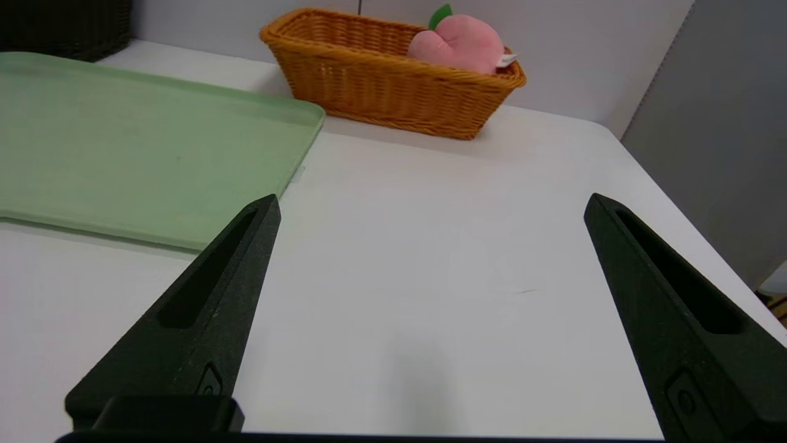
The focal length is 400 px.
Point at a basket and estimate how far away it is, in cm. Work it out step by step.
Pixel: (340, 51)
Edge pixels: (272, 52), (507, 95)
Apparent size = sqrt((507 - 272)**2 + (95 - 52)**2) = 239 px
Real size ~ 25.3 cm
Depth = focal length * real size / apparent size = 400 * 25.3 / 239 = 42.3 cm
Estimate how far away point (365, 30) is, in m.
0.546
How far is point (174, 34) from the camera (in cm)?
58.8
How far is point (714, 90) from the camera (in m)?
0.554
